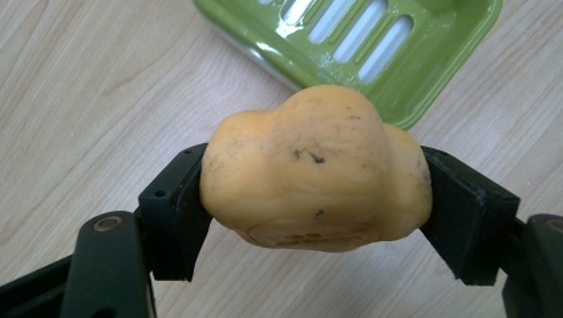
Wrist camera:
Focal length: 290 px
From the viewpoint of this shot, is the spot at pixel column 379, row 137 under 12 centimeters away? yes
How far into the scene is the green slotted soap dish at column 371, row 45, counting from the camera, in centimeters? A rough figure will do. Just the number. 16
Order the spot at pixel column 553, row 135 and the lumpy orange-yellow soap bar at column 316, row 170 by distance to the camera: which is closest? lumpy orange-yellow soap bar at column 316, row 170
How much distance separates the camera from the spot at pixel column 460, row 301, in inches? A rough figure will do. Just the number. 7
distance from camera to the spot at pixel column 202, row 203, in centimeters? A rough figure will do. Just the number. 8
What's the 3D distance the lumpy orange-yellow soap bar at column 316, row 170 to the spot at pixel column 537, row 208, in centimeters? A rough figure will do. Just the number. 19
